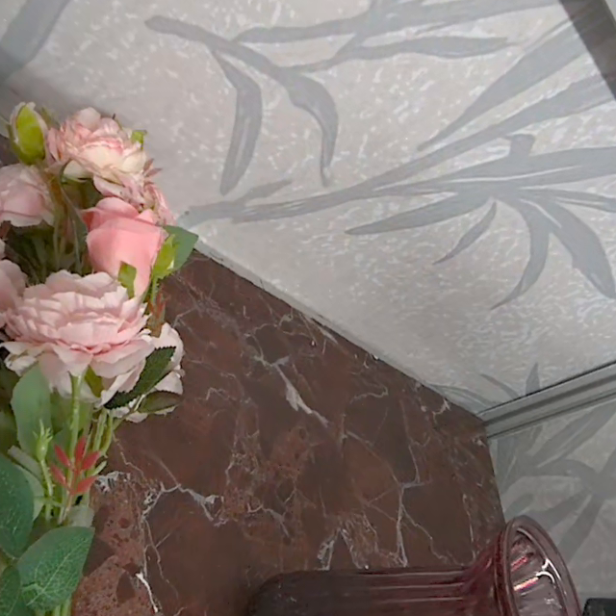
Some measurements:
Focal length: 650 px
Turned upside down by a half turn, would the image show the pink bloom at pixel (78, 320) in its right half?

Yes

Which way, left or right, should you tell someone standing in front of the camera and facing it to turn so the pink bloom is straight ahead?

Right

